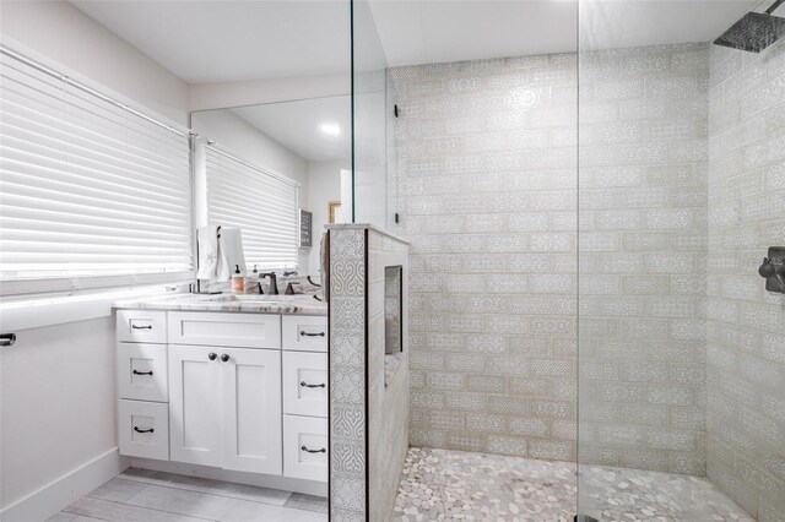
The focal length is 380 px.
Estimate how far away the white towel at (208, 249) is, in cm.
238.5
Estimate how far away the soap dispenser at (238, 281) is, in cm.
233.0
